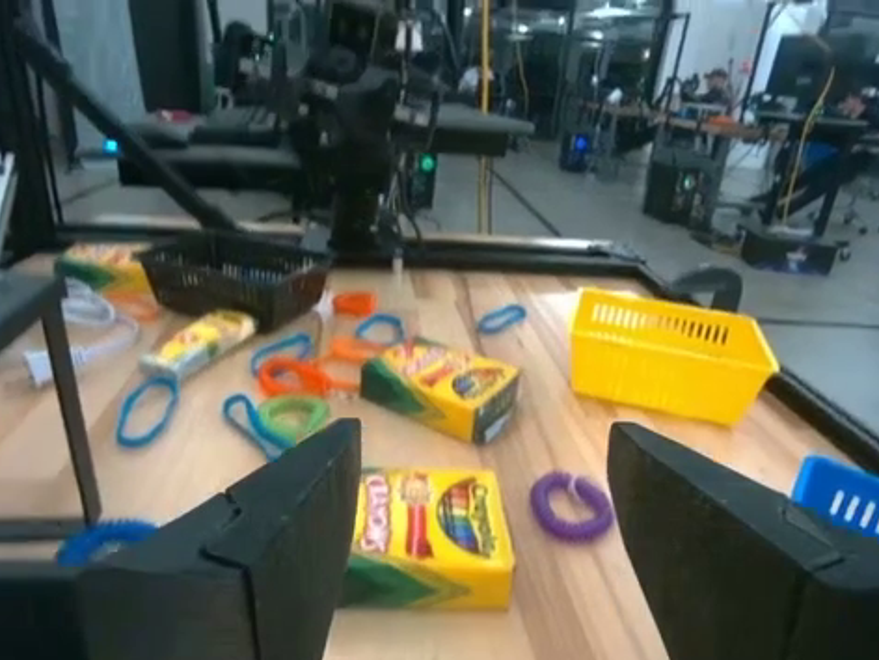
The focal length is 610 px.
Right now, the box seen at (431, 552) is 18.9 cm from the gripper tips.
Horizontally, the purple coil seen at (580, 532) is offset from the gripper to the right.
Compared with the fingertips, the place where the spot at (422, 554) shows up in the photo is lower.
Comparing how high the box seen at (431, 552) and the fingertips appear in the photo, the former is lower.
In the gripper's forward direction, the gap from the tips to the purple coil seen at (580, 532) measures 17.7 cm.
